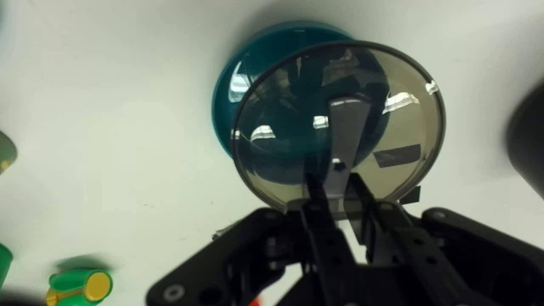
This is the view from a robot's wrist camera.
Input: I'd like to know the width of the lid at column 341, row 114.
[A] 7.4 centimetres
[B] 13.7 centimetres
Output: A
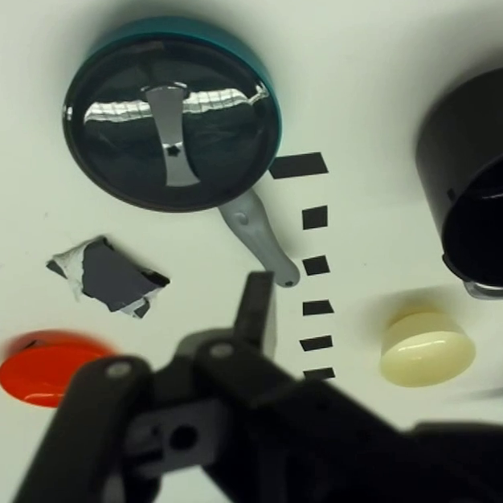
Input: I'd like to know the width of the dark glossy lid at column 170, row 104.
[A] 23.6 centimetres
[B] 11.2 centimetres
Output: B
